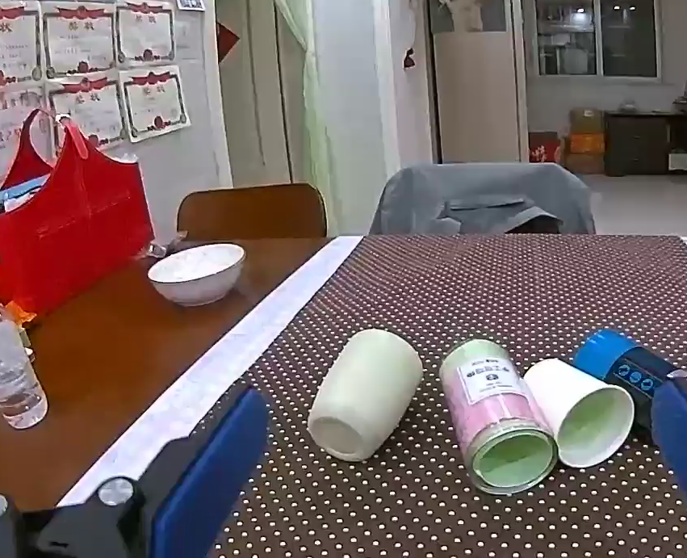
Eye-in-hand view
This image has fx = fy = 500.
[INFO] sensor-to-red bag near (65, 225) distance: 0.831 m.
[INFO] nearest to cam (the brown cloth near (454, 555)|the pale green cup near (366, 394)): The brown cloth.
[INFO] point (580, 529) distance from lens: 0.286 m.
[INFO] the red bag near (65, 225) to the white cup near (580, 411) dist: 0.885 m.
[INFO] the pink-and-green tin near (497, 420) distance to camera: 0.331 m.
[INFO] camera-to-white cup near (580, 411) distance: 0.348 m.
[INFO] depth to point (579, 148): 4.331 m.
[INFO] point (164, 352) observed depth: 0.624 m.
